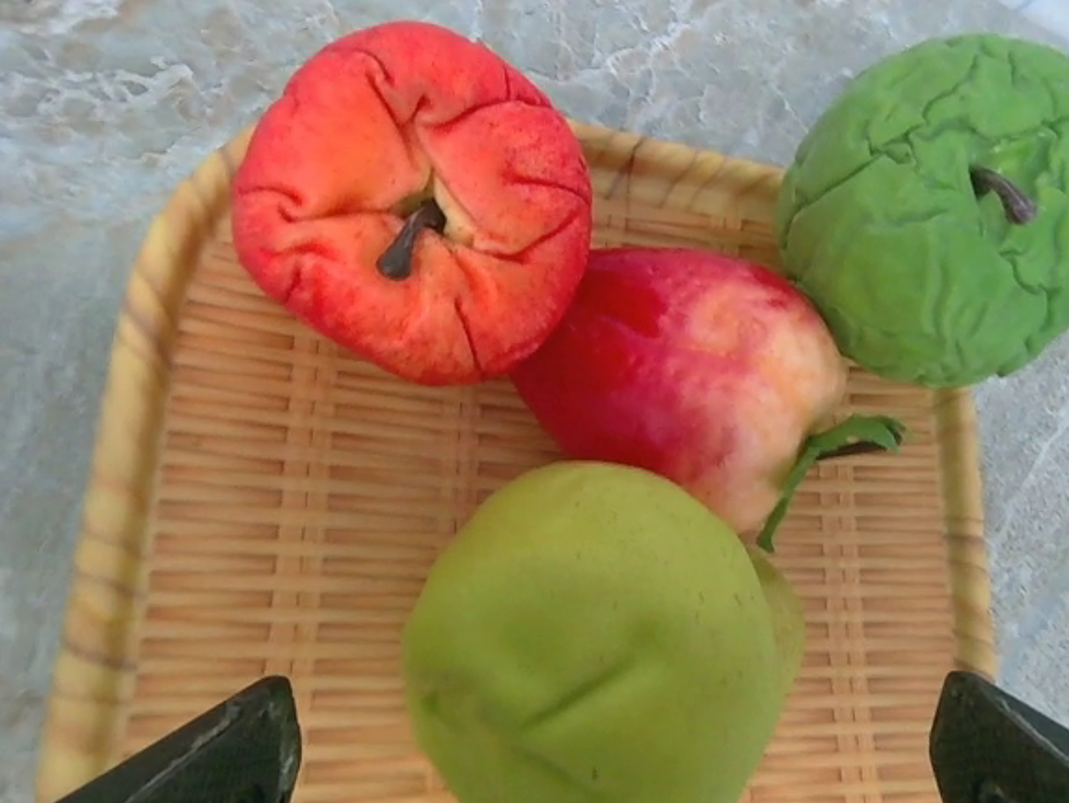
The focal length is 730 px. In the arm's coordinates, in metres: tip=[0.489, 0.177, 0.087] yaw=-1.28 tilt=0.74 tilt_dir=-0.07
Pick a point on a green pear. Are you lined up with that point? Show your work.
Green pear: pixel (596, 680)
Spot straight below the gripper: (605, 709)
Offset right in the image: about -0.001 m
Offset up in the image: about 0.003 m
Image right, in the arm's axes = (cos(yaw), sin(yaw)) = (cos(-1.28), sin(-1.28)) = (0.287, -0.958)
Image up, in the arm's axes = (-sin(yaw), cos(yaw)) = (0.958, 0.287)
Move = offset right * image right + offset up * image up = -0.001 * (0.287, -0.958) + 0.003 * (0.958, 0.287) = (0.003, 0.002) m
New position = tip + move = (0.489, 0.177) + (0.003, 0.002) = (0.492, 0.179) m
Distance to move = sqrt(0.003^2 + 0.002^2) = 0.004 m
Lined up (within 0.02 m)? 0.004 < 0.02, so yes
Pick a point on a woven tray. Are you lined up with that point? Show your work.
Woven tray: pixel (170, 485)
Spot straight below the gripper: (605, 709)
Offset right in the image: about -0.069 m
Offset up in the image: about 0.036 m
Image right, in the arm's axes = (cos(yaw), sin(yaw)) = (cos(-1.28), sin(-1.28)) = (0.287, -0.958)
Image up, in the arm's axes = (-sin(yaw), cos(yaw)) = (0.958, 0.287)
Move = offset right * image right + offset up * image up = -0.069 * (0.287, -0.958) + 0.036 * (0.958, 0.287) = (0.015, 0.076) m
New position = tip + move = (0.489, 0.177) + (0.015, 0.076) = (0.504, 0.253) m
Distance to move = sqrt(0.015^2 + 0.076^2) = 0.077 m
Lined up (within 0.02 m)? 0.077 >= 0.02, so no
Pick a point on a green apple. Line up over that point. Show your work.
Green apple: pixel (960, 196)
Spot straight below the gripper: (605, 709)
Offset right in the image: about 0.066 m
Offset up in the image: about 0.087 m
Image right, in the arm's axes = (cos(yaw), sin(yaw)) = (cos(-1.28), sin(-1.28)) = (0.287, -0.958)
Image up, in the arm's axes = (-sin(yaw), cos(yaw)) = (0.958, 0.287)
Move = offset right * image right + offset up * image up = 0.066 * (0.287, -0.958) + 0.087 * (0.958, 0.287) = (0.102, -0.038) m
New position = tip + move = (0.489, 0.177) + (0.102, -0.038) = (0.591, 0.139) m
Distance to move = sqrt(0.102^2 + (-0.038)^2) = 0.109 m
Already lined up (within 0.02 m)? 0.109 >= 0.02, so no
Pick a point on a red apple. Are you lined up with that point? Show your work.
Red apple: pixel (419, 196)
Spot straight below the gripper: (605, 709)
Offset right in the image: about -0.029 m
Offset up in the image: about 0.077 m
Image right, in the arm's axes = (cos(yaw), sin(yaw)) = (cos(-1.28), sin(-1.28)) = (0.287, -0.958)
Image up, in the arm's axes = (-sin(yaw), cos(yaw)) = (0.958, 0.287)
Move = offset right * image right + offset up * image up = -0.029 * (0.287, -0.958) + 0.077 * (0.958, 0.287) = (0.065, 0.050) m
New position = tip + move = (0.489, 0.177) + (0.065, 0.050) = (0.554, 0.227) m
Distance to move = sqrt(0.065^2 + 0.050^2) = 0.082 m
Lined up (within 0.02 m)? 0.082 >= 0.02, so no
